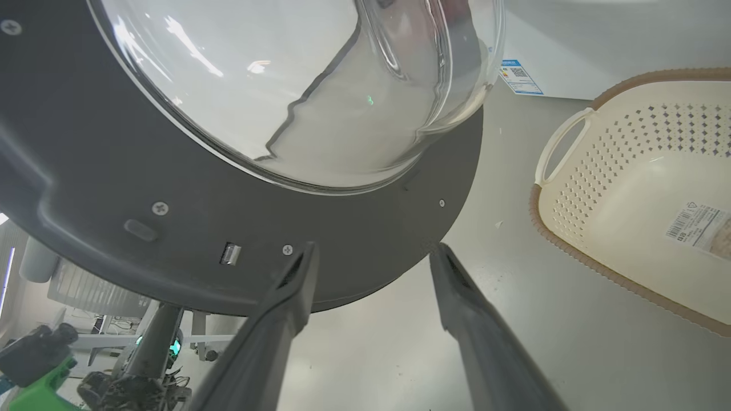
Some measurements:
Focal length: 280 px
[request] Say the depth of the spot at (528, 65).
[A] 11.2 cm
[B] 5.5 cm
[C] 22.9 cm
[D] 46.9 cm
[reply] D
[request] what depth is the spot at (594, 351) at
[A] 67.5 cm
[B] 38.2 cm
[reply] B
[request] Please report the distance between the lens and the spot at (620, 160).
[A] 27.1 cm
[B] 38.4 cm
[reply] B
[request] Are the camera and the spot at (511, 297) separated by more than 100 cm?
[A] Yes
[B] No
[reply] B
